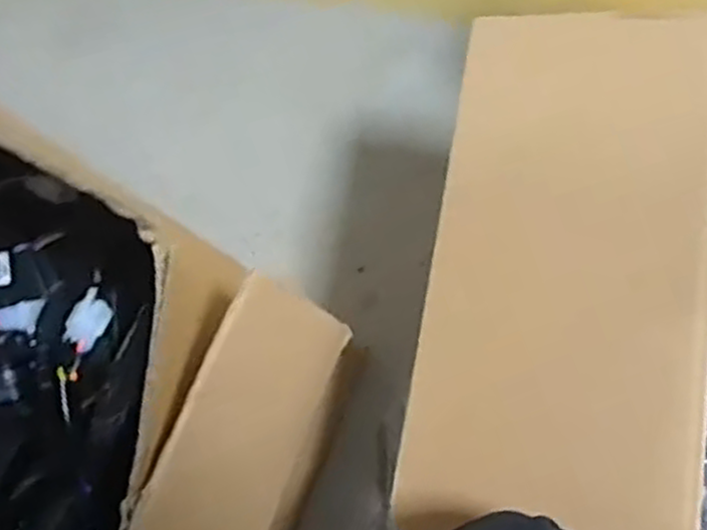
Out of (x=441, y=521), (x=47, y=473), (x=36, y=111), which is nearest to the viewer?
(x=47, y=473)

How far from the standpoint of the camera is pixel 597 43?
22.40 inches

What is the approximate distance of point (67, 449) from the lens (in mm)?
488

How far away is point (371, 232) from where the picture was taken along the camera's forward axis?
38.33 inches

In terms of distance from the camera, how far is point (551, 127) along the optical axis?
22.85 inches

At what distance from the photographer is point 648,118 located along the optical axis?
1.760ft

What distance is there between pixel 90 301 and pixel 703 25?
18.16 inches

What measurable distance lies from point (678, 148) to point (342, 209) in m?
0.51

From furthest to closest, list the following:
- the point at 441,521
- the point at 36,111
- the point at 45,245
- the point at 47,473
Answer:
the point at 36,111 → the point at 45,245 → the point at 441,521 → the point at 47,473

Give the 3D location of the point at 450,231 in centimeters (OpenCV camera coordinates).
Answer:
(7.8, -2.7, 59.7)

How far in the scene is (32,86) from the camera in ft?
2.99

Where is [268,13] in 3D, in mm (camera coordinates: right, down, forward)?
(-94, -302, 948)

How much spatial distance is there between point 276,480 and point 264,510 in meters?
0.02

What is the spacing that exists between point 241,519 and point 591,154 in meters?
0.36

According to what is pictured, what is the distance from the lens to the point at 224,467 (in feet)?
1.55

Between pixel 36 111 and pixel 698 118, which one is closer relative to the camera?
pixel 698 118

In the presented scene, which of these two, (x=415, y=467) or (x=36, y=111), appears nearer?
(x=415, y=467)

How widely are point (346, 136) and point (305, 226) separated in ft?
0.40

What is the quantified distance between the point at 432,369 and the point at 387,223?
0.41 meters

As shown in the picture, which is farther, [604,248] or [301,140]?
[301,140]

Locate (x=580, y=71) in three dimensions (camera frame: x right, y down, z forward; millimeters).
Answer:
(179, -154, 572)

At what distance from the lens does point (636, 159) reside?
21.36 inches

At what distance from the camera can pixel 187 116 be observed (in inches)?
37.47
